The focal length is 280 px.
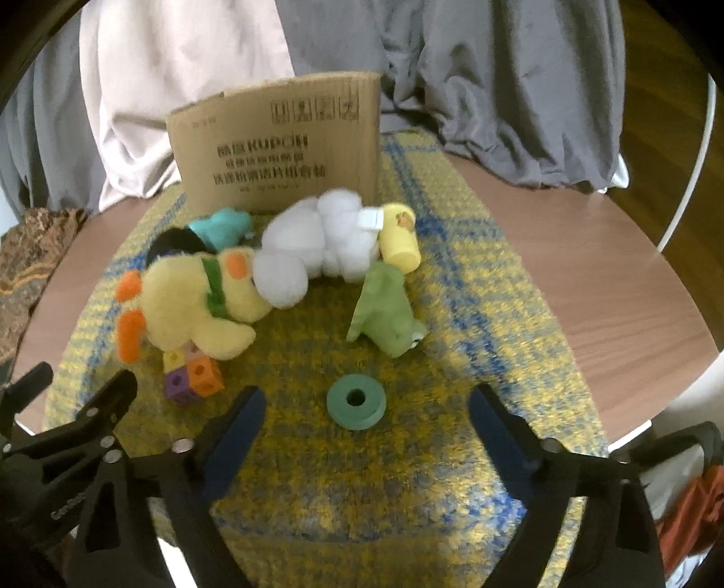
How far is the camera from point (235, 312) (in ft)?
0.588

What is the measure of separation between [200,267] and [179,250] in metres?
0.051

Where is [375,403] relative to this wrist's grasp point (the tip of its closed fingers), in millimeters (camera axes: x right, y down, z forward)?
(4, 16, 24)

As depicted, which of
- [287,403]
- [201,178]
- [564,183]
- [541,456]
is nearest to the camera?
[541,456]

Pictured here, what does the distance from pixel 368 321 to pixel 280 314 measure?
3.12 inches

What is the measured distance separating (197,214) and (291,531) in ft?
1.174

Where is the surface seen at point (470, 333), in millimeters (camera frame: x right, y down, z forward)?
(77, 17, 197)

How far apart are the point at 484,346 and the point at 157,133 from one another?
643 mm

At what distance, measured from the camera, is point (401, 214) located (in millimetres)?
234

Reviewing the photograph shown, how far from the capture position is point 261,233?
0.279 m

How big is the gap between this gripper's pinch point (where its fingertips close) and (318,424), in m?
0.052

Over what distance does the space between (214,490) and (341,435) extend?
0.331 ft

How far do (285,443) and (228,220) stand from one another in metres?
0.228

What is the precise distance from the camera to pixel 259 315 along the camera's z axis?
0.647 feet

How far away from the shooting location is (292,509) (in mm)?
125

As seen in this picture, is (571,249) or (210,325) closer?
(210,325)

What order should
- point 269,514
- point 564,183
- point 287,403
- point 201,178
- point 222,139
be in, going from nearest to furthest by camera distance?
point 269,514
point 287,403
point 222,139
point 201,178
point 564,183

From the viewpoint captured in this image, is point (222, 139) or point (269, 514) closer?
point (269, 514)

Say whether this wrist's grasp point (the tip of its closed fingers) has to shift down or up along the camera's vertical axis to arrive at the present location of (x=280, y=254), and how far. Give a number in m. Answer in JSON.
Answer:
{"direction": "up", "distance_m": 0.070}

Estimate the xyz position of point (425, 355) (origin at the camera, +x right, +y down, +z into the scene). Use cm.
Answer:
(4.0, 3.0, 18.6)

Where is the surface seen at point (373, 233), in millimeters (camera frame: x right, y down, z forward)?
(6, -58, 203)

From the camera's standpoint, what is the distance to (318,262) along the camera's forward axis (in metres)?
0.197

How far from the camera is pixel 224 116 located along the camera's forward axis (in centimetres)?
19.9

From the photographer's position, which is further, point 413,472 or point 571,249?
point 571,249

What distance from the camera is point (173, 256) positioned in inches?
6.61

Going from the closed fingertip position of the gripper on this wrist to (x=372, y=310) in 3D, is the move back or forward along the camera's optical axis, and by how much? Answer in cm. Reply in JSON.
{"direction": "forward", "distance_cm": 3.4}

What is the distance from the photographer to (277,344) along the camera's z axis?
0.634ft
